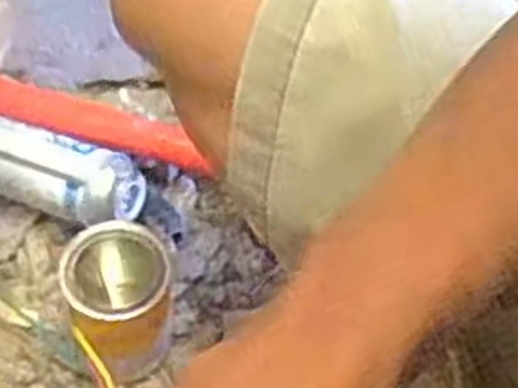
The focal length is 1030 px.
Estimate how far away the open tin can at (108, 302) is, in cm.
81.0
